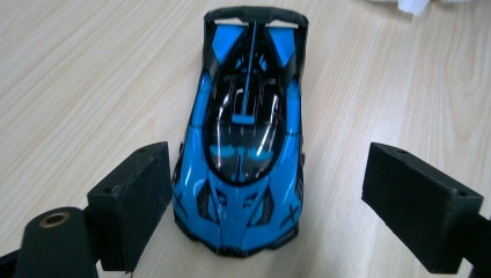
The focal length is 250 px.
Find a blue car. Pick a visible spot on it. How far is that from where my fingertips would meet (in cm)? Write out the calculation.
Where the fingertips would meet: at (266, 155), depth ≈ 11.4 cm
Blue car: at (237, 177), depth ≈ 12.7 cm
Ahead = object depth − fingertip depth = 12.7 − 11.4 = 1.3 cm
Right of the fingertips ≈ -1.3 cm
Down from the fingertips ≈ 1.2 cm
Straight-line distance = √(ahead² + right² + down²) = √(1.3² + (-1.3)² + 1.2²) = 2.2 cm
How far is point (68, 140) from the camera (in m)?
0.166
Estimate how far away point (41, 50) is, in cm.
20.1
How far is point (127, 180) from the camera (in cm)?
6.8
